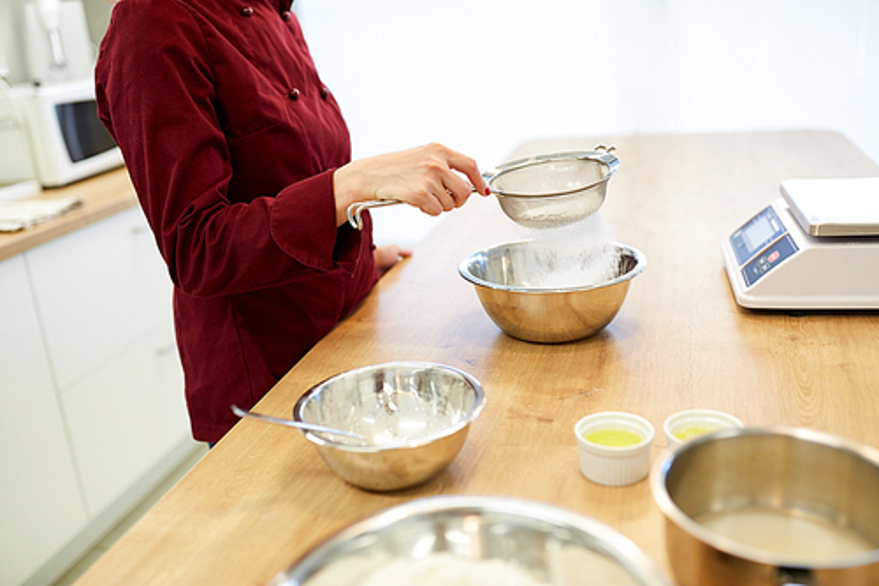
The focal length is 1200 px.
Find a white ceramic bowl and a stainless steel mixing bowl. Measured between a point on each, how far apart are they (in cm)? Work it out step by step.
White ceramic bowl: at (614, 454), depth ≈ 113.9 cm
Stainless steel mixing bowl: at (392, 421), depth ≈ 127.7 cm
Gap across the image ≈ 21.7 cm
Depth gap = 127.7 - 113.9 = 13.8 cm
Total distance = √(gap across the image² + depth gap²) = √(21.7² + 13.8²) = 25.7 cm
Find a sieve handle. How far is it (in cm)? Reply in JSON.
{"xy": [384, 203], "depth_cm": 132.0}
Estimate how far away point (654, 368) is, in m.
1.368
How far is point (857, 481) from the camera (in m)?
1.020
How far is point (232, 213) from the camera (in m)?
1.358
